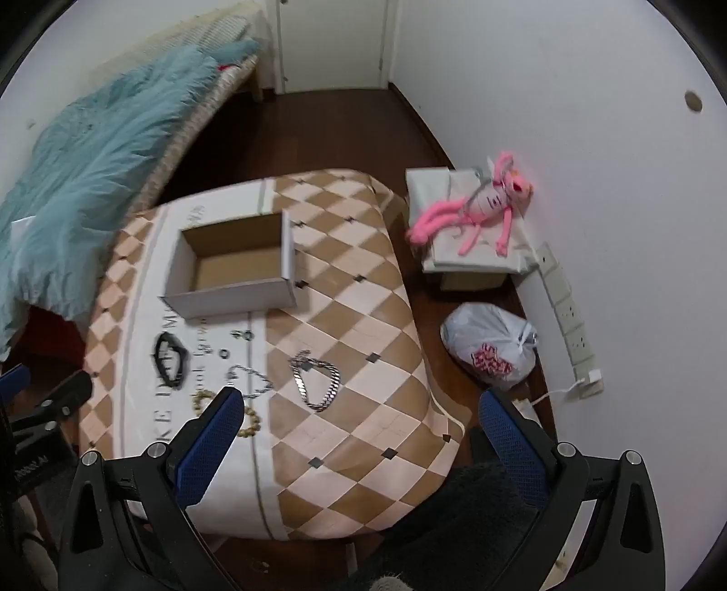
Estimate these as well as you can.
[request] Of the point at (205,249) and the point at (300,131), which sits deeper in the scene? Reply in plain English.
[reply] I'd go with the point at (300,131).
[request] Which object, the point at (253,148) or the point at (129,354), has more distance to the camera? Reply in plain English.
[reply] The point at (253,148).
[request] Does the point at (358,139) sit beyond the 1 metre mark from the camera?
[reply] Yep.
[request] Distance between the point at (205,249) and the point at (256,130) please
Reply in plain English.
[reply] It comes to 1.52 metres.
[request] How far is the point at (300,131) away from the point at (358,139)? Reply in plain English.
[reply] Close to 0.37 metres.
